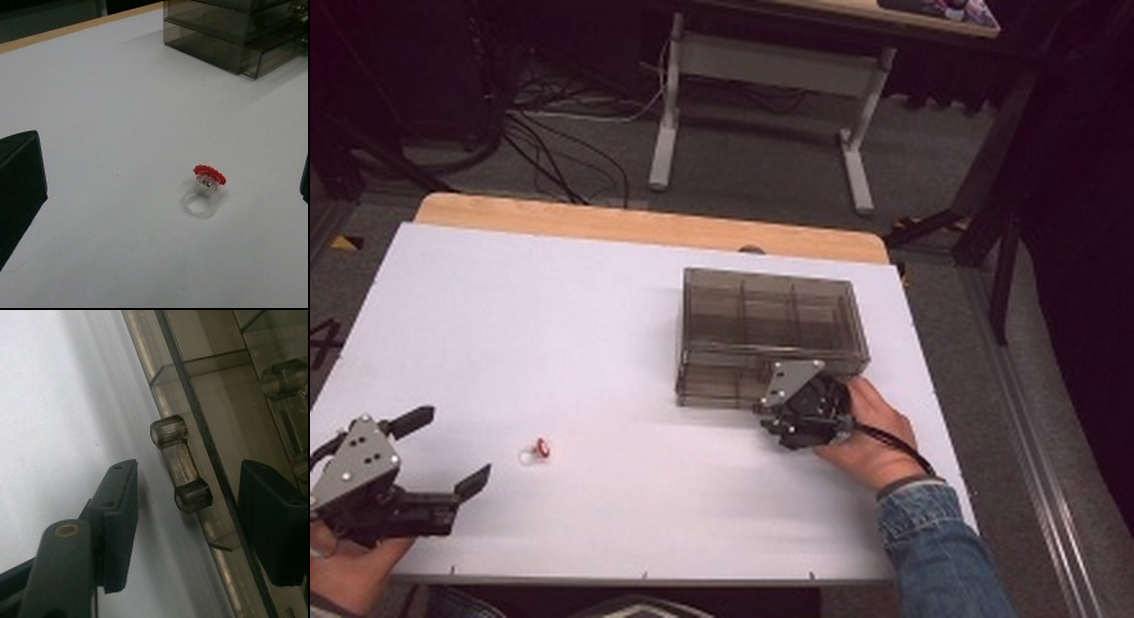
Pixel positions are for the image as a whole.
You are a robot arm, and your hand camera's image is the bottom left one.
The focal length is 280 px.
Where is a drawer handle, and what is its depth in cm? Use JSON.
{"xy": [181, 464], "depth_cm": 9.7}
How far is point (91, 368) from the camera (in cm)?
11.5
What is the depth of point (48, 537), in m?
0.061
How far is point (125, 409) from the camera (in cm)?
11.7
